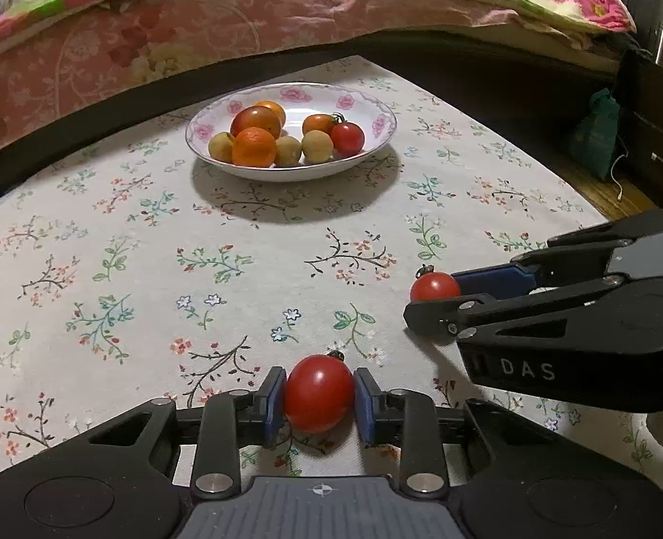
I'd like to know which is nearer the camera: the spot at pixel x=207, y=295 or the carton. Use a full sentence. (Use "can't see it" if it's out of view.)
can't see it

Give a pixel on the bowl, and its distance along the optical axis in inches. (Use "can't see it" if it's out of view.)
x=384, y=129, 11.6 inches

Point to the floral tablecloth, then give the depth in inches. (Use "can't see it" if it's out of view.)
x=83, y=267, 8.3 inches

